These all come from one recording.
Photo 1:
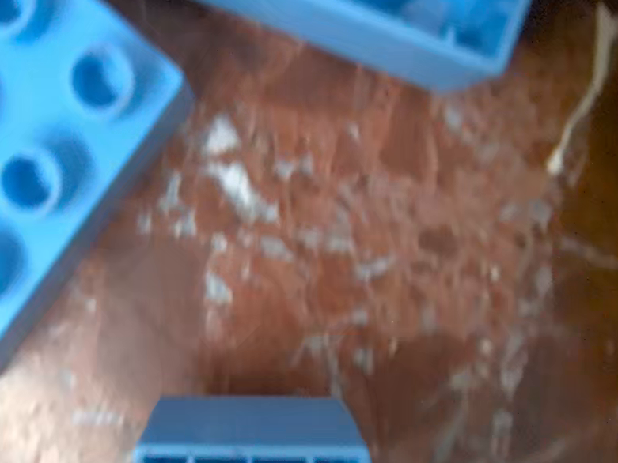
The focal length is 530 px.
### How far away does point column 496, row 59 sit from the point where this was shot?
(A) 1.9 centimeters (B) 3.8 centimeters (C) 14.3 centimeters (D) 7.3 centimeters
(D)

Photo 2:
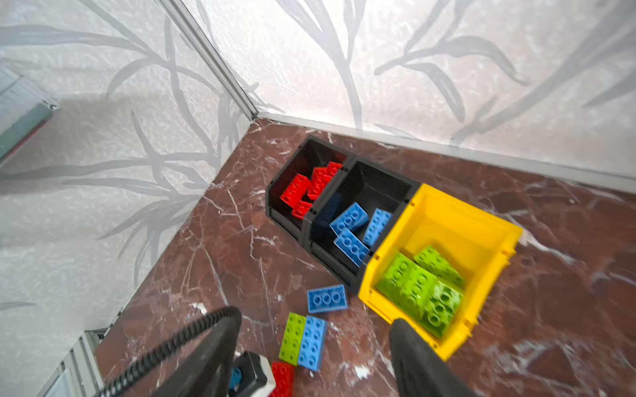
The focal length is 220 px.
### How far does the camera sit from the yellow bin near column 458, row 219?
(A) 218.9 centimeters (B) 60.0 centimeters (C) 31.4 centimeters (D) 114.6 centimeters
(C)

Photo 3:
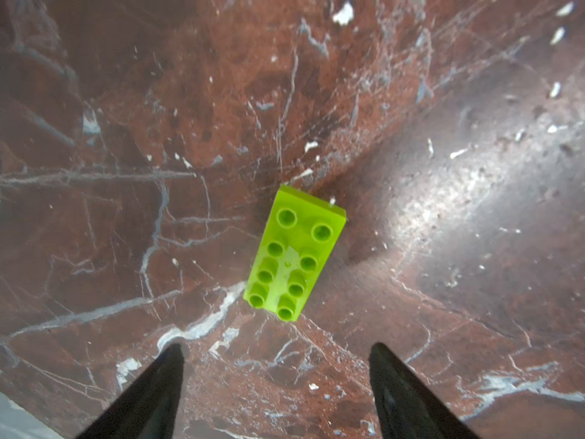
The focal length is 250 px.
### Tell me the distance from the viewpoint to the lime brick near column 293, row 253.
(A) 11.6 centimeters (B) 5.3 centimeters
(A)

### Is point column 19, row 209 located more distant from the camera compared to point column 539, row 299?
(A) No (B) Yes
(B)

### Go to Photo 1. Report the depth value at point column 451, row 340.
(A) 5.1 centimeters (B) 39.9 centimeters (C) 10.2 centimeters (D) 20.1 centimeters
(C)

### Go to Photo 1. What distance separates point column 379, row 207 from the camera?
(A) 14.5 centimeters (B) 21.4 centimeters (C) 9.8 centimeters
(C)

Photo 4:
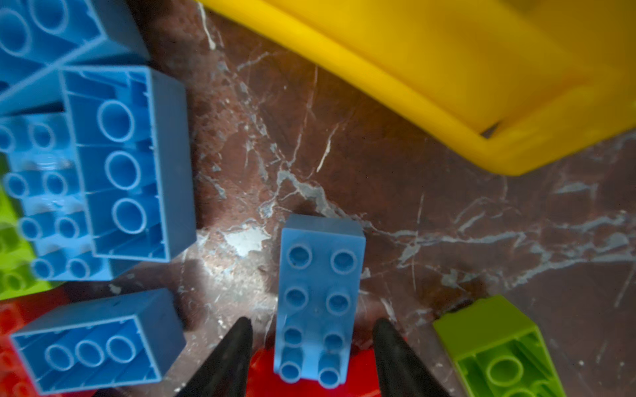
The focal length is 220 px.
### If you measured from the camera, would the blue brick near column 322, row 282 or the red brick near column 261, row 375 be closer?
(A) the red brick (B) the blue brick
(B)

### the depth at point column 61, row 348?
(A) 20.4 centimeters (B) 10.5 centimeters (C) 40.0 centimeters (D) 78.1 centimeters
(B)

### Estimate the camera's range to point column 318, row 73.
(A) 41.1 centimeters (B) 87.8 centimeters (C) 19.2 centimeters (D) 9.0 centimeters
(D)

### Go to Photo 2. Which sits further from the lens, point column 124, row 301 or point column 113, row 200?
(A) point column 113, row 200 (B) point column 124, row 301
(B)

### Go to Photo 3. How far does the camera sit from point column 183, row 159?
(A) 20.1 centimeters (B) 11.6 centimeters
(B)

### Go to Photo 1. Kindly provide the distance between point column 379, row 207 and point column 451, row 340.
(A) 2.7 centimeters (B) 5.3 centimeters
(A)

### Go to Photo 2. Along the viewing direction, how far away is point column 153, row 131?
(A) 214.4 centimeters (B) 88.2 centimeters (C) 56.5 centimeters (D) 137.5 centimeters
(C)

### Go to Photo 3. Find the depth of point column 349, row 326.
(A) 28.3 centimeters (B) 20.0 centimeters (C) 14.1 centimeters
(C)

